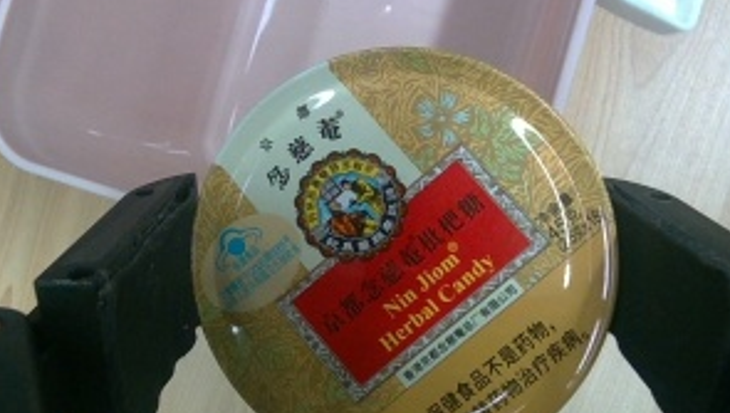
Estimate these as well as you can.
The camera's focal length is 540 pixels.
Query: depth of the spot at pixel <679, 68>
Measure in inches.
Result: That's 9.3 in.
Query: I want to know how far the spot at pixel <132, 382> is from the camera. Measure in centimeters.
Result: Depth: 7.1 cm.
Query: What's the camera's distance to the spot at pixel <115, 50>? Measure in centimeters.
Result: That's 19.5 cm.
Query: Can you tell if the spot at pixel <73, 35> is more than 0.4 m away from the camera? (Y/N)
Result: N
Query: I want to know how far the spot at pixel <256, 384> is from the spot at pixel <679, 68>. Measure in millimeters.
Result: The distance is about 233 mm.
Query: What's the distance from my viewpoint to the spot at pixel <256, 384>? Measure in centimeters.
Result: 8.8 cm, roughly.
